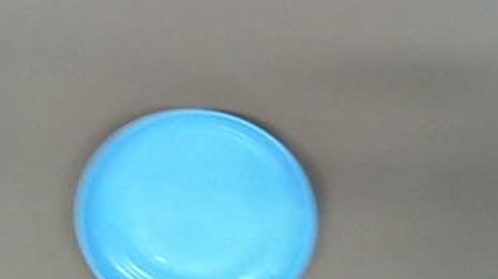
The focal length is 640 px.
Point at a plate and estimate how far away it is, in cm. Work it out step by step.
Pixel: (196, 215)
Edges: (76, 217), (316, 217)
Size in pixels = 316 − 76 = 240 px
True size ≈ 20.1 cm
Distance = focal length × true size / size in pixels = 640 × 20.1 / 240 = 53.6 cm
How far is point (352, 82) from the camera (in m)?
0.520
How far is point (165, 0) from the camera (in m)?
0.506
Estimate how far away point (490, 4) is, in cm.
50.3
